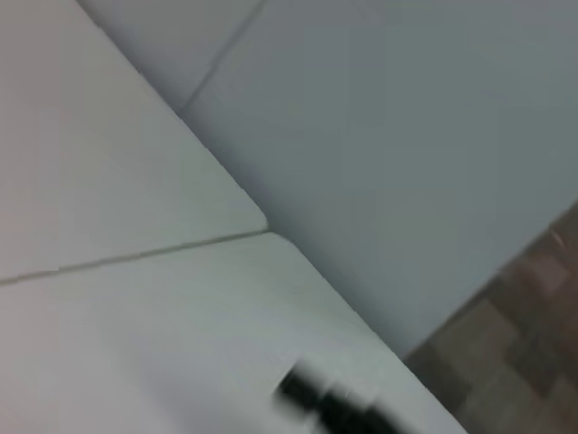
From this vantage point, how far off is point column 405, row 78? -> 77.7cm.
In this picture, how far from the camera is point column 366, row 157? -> 80.5cm.
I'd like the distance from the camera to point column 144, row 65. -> 91.4cm.
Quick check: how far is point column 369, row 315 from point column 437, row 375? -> 155.9cm.
